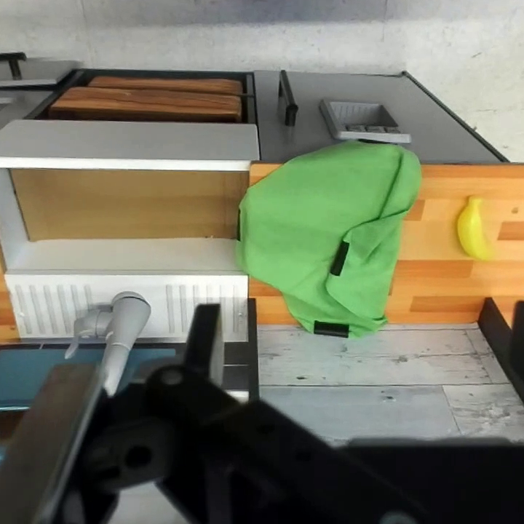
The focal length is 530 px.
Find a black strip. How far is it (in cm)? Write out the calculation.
Position in the image: (342, 246)
Edge pixels: (334, 275), (345, 241)
Size in the image = sqrt((345 - 334)**2 + (275 - 241)**2) = 36 px
Physical size ~ 4.8 cm
Distance = focal length * physical size / size in the image = 530 * 4.8 / 36 = 70.7 cm
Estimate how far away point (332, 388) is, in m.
0.70
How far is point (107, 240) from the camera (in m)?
0.81
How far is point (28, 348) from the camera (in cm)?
76.7
